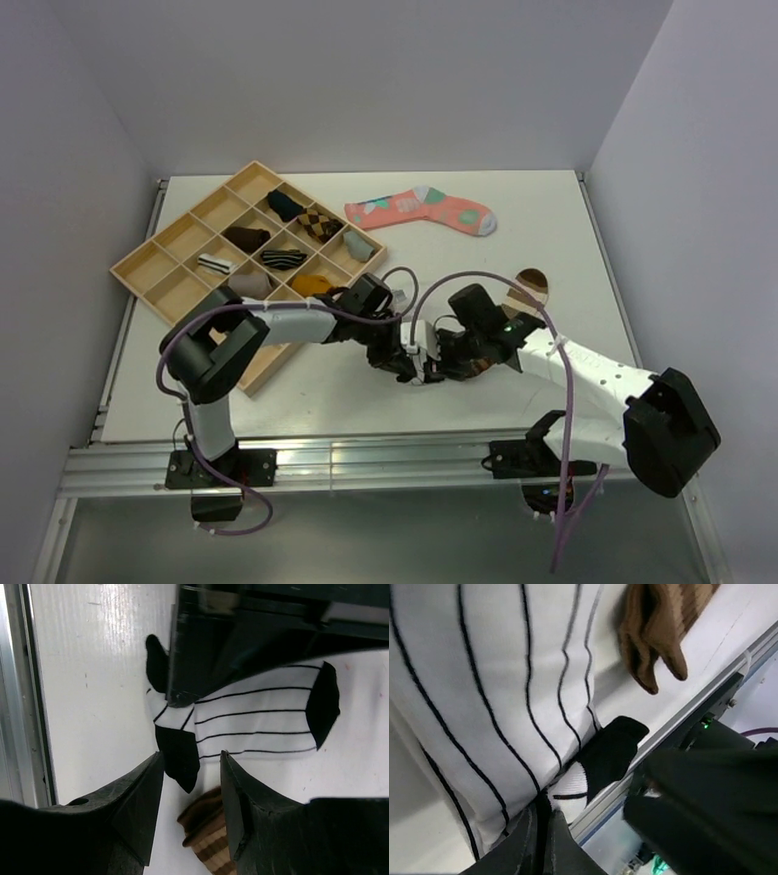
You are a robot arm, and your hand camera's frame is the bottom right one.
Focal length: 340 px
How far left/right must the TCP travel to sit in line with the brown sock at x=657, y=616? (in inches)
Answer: 1.8in right
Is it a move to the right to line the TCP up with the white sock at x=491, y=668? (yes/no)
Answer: No
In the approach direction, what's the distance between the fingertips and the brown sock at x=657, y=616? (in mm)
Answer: About 63mm
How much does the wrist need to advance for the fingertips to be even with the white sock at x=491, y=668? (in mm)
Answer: About 14mm
